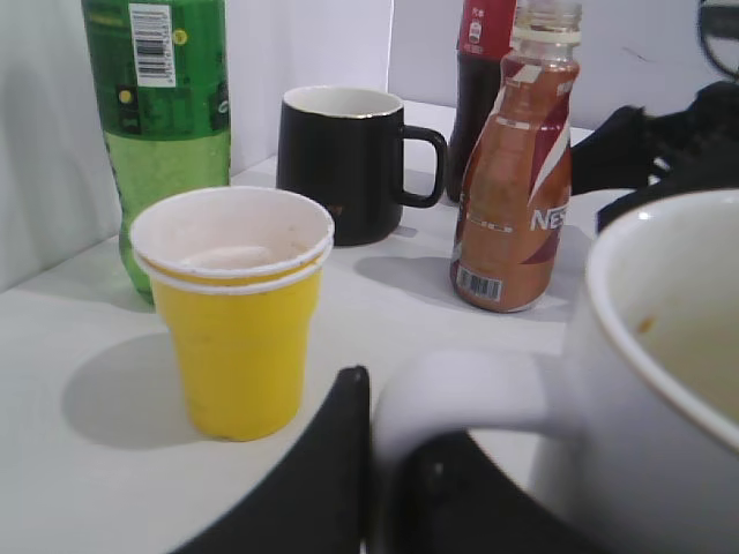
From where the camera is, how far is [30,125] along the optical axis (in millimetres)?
297

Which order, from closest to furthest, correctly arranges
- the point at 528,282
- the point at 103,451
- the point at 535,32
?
the point at 103,451 < the point at 535,32 < the point at 528,282

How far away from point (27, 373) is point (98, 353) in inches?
1.14

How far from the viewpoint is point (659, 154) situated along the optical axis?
0.326 m

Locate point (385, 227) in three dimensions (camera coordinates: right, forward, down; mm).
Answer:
(10, 384, -20)

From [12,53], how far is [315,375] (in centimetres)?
21.5

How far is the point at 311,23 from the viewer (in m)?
0.536

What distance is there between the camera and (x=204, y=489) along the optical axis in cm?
20.5

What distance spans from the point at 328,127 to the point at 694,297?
0.260m

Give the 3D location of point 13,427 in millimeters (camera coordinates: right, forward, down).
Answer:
(-140, 225, 67)

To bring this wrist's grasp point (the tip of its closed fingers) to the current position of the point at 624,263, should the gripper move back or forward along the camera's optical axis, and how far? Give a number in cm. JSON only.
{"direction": "back", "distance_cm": 2.5}

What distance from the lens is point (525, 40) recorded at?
0.260 m

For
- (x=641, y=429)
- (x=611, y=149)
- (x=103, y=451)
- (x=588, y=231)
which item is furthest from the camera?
(x=588, y=231)

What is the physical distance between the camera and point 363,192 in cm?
36.0

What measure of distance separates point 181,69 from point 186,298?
0.366 feet

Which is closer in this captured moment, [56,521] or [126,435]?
[56,521]

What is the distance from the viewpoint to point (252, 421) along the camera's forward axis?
0.727 feet

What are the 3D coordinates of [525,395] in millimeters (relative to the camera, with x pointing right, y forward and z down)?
(20, 75, 18)

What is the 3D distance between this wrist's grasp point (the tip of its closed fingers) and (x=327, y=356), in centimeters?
15.7

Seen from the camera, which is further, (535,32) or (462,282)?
(462,282)

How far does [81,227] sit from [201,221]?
150 mm

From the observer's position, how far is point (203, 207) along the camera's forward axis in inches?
9.12

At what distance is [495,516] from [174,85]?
0.228 m

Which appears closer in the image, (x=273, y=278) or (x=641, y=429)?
(x=641, y=429)

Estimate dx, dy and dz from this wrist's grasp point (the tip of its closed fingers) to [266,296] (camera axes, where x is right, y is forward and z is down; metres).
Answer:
(-0.037, 0.068, -0.022)

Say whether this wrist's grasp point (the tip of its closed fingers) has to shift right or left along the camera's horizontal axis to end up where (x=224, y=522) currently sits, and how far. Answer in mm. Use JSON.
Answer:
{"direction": "left", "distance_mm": 20}

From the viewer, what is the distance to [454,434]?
0.089 meters
